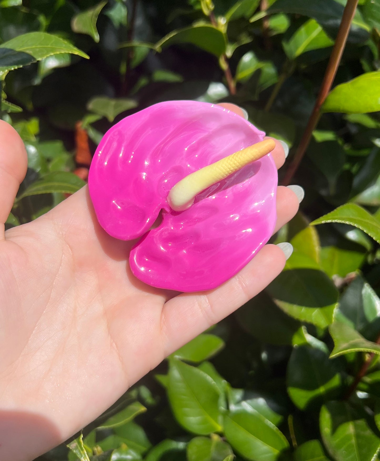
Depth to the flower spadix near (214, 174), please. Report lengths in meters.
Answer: about 0.240 m
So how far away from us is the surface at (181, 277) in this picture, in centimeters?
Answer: about 24.4 cm
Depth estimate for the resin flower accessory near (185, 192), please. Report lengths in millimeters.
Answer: about 242 mm
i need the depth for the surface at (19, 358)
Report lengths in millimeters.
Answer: about 230 mm
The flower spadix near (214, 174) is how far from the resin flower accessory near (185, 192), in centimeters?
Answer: about 1.3 cm
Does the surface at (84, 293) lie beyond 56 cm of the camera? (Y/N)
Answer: N
